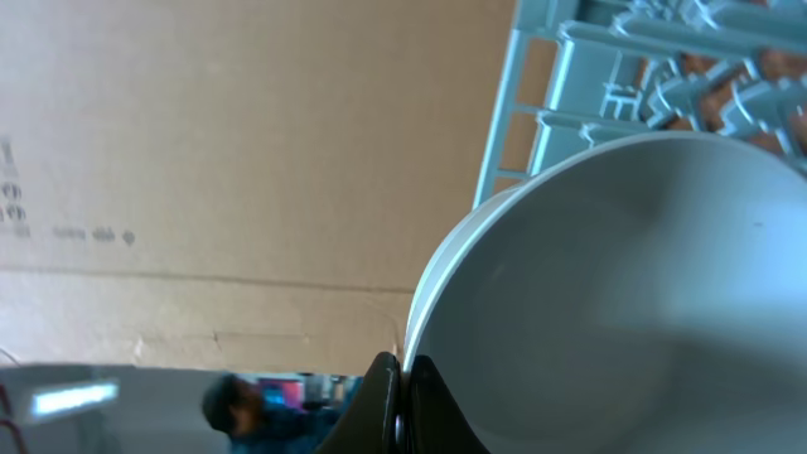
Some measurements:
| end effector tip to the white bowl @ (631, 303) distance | 9.0 centimeters |
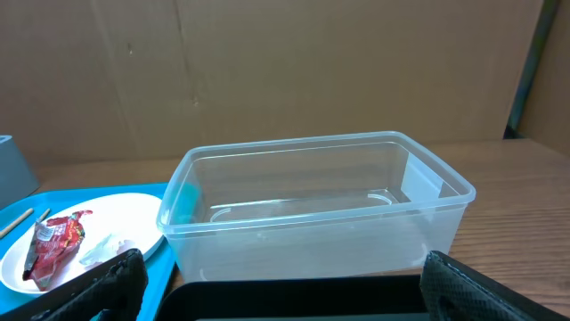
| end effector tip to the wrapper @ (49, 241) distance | 39.7 centimeters |
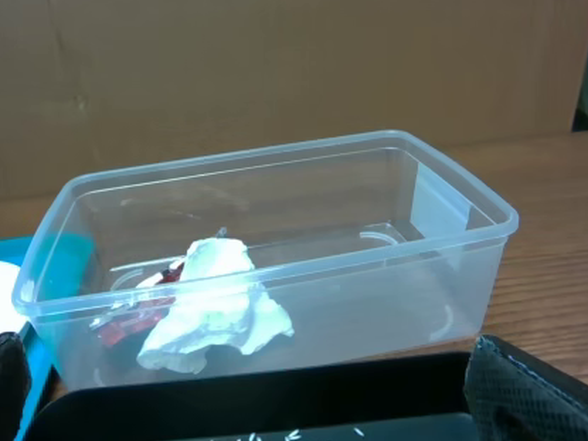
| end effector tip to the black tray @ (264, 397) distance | 19.4 centimeters |
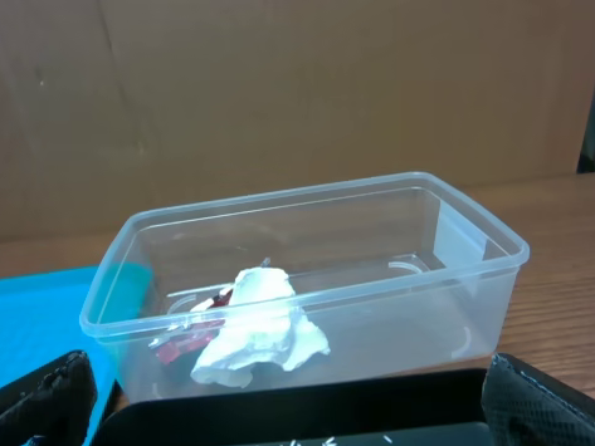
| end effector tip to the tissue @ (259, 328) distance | 18.9 centimeters |
